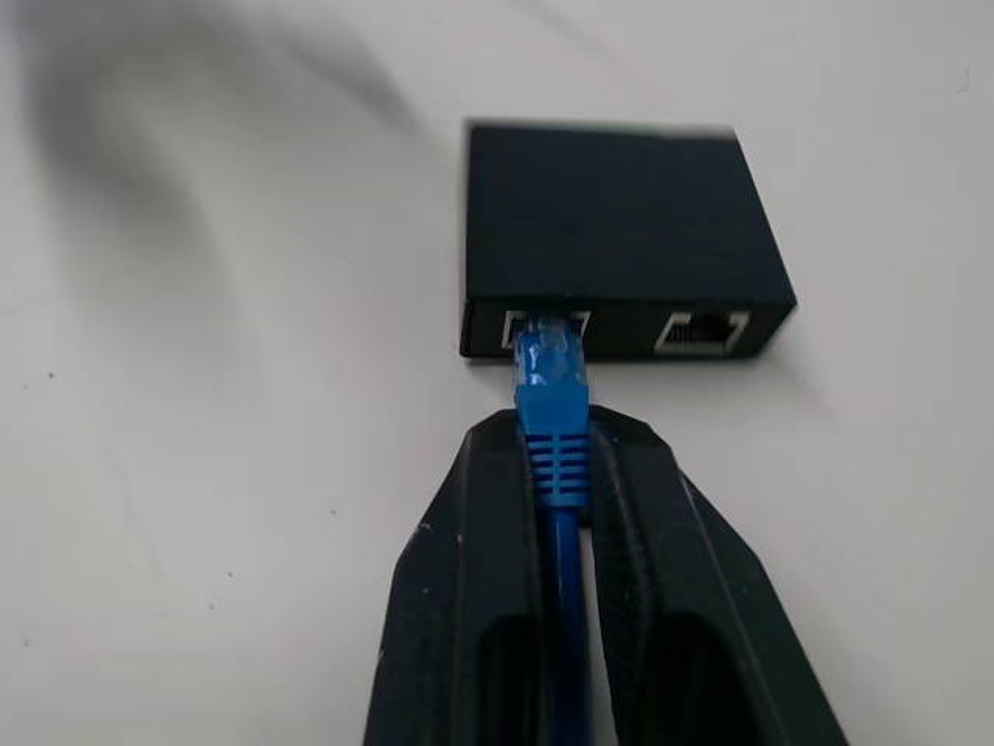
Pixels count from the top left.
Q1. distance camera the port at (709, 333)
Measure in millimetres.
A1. 105 millimetres

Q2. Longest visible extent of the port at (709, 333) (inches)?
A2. 0.5 inches

